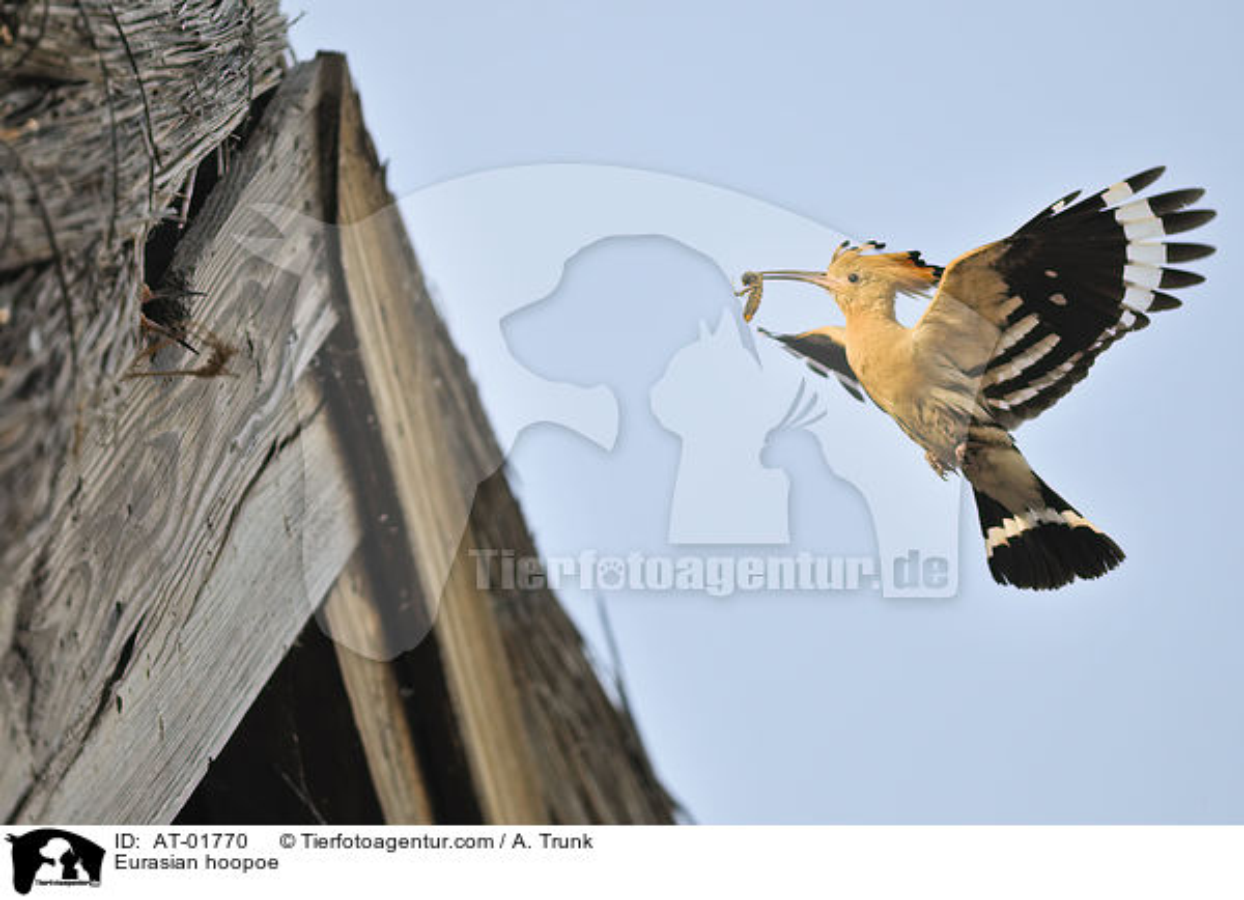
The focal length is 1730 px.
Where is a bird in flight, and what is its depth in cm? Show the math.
Pixel: (1004, 351)
Opposite edges: (925, 455), (1153, 169)
Span in the image = sqrt((1153 - 925)**2 + (455 - 169)**2) = 366 px
Real span ~ 24.1 cm
Distance = focal length * real span / span in the image = 1730 * 24.1 / 366 = 113.9 cm
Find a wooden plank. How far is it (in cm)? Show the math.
Pixel: (426, 467)
Opposite edges: (326, 57), (513, 816)
Span in the image = sqrt((513 - 326)**2 + (816 - 57)**2) = 782 px
Real span ~ 41.8 cm
Distance = focal length * real span / span in the image = 1730 * 41.8 / 782 = 92.5 cm
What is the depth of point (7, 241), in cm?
72.2
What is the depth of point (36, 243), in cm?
73.3
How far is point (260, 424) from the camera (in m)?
0.909
